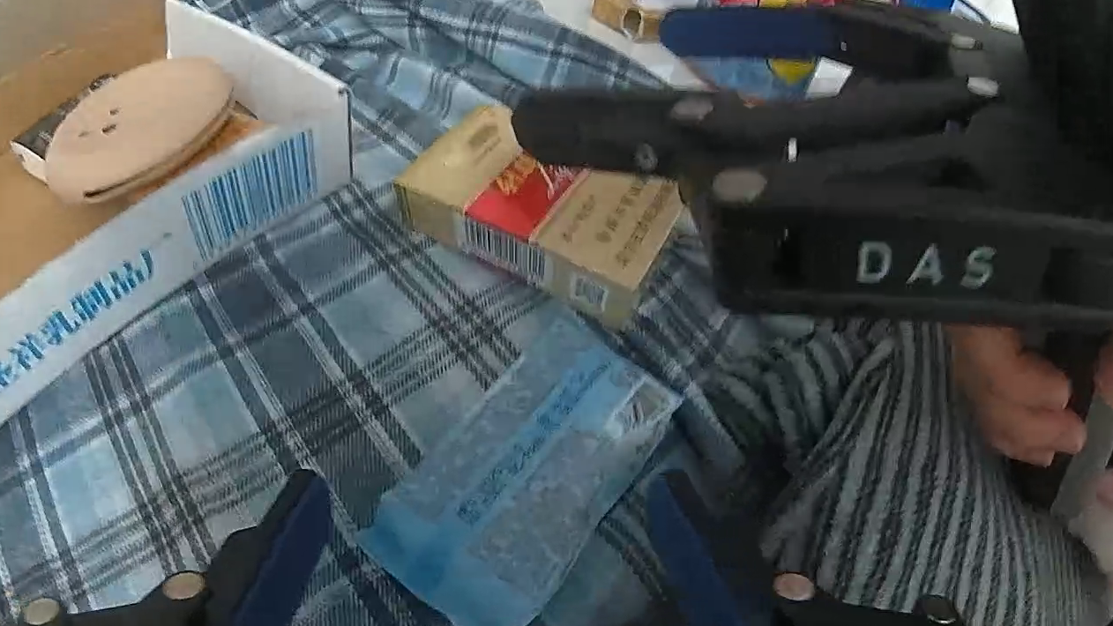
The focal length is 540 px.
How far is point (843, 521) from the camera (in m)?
0.101
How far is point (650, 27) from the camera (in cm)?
33.4
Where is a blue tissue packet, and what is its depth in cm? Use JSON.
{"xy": [481, 532], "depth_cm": 10.5}
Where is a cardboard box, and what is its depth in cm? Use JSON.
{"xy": [579, 234], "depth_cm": 15.6}
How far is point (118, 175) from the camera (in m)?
0.142
